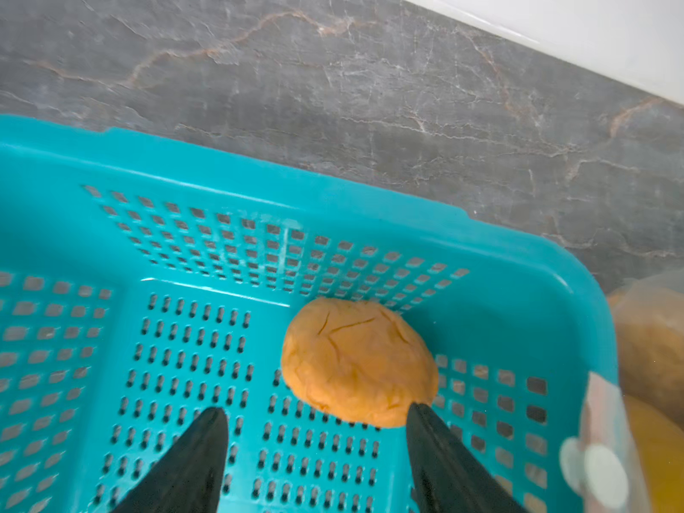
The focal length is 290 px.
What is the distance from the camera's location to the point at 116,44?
0.676ft

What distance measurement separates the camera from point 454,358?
0.174 m

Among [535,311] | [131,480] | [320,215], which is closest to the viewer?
[320,215]

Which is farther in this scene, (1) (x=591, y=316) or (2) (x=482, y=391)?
(2) (x=482, y=391)

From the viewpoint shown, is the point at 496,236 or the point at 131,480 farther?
the point at 131,480

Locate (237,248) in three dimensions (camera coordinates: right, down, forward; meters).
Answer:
(-0.053, -0.004, 0.139)

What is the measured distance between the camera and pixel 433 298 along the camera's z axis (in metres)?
0.166

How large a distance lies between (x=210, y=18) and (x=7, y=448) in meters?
0.292

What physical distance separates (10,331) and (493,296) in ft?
0.744

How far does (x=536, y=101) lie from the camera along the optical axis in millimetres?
276

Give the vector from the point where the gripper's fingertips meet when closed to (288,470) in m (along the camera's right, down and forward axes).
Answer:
(-0.026, 0.076, 0.085)

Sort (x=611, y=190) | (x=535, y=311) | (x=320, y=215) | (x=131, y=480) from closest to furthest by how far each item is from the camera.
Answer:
(x=320, y=215)
(x=535, y=311)
(x=131, y=480)
(x=611, y=190)

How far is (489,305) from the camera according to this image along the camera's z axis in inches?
5.84

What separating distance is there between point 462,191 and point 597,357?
0.494 ft

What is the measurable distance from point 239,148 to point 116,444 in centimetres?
19.7

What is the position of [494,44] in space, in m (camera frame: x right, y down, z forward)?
(0.140, -0.184, 0.280)

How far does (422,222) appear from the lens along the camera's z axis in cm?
11.3

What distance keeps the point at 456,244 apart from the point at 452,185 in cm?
14.4

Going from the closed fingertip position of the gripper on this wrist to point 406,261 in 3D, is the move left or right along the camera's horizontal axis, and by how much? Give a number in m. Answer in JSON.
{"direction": "right", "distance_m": 0.037}

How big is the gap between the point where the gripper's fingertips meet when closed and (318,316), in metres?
0.066

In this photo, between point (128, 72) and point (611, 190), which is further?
point (611, 190)

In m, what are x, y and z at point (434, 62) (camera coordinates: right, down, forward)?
(0.080, -0.161, 0.262)

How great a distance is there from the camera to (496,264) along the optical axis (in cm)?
12.1

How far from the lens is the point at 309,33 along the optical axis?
24.2cm

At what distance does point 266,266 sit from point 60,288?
0.108 meters

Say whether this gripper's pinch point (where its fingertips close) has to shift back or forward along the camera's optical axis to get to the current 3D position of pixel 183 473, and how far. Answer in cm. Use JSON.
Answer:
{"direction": "back", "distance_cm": 3.1}

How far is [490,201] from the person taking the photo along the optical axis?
9.69 inches
